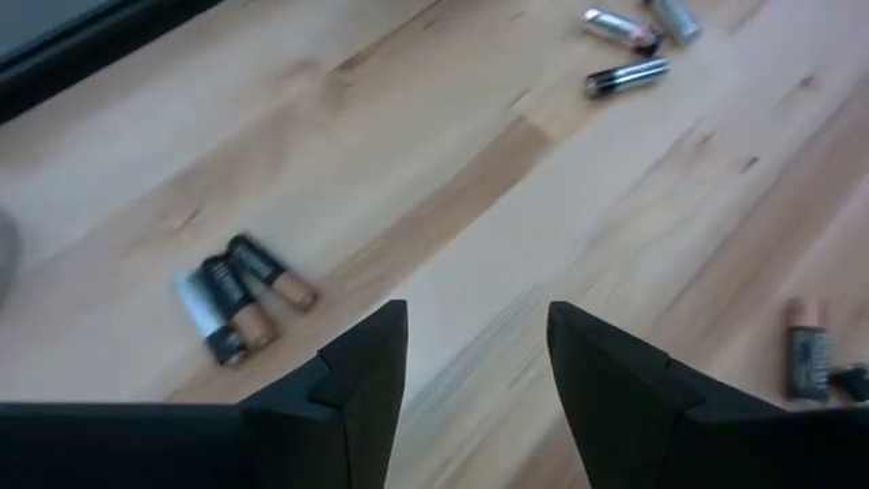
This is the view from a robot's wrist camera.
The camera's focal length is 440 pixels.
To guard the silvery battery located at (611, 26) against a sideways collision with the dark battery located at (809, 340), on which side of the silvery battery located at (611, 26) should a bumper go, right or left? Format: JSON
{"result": "right"}
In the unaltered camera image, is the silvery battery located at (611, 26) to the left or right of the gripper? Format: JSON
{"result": "right"}
